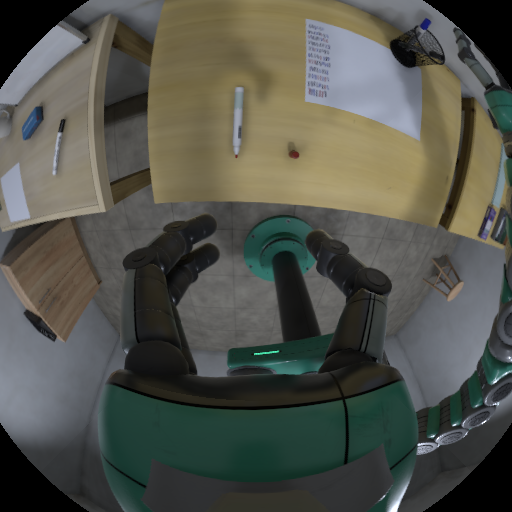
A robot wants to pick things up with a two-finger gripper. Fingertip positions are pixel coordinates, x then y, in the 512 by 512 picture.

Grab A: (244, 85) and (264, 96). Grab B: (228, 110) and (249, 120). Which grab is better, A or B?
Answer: B

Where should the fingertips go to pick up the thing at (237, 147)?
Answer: [[228, 122], [249, 122]]

